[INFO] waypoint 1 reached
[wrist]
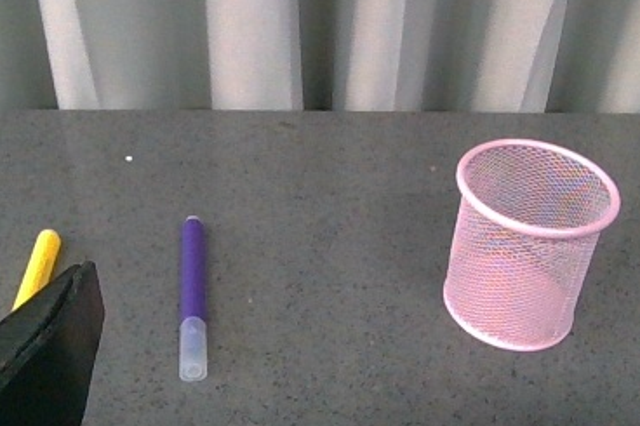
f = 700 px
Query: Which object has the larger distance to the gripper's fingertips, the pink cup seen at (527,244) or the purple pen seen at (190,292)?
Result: purple pen
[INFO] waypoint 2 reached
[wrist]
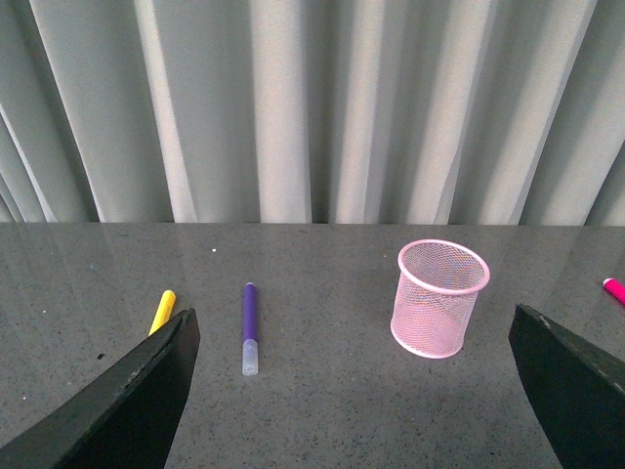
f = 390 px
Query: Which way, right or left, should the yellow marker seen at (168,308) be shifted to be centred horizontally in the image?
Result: right
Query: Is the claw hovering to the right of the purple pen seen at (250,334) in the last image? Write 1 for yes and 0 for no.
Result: 1
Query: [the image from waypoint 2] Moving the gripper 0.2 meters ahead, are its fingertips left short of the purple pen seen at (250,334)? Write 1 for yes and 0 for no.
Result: 1
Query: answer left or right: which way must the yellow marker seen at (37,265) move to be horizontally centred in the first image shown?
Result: right
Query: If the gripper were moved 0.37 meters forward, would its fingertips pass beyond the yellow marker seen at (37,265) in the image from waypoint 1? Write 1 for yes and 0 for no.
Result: 1
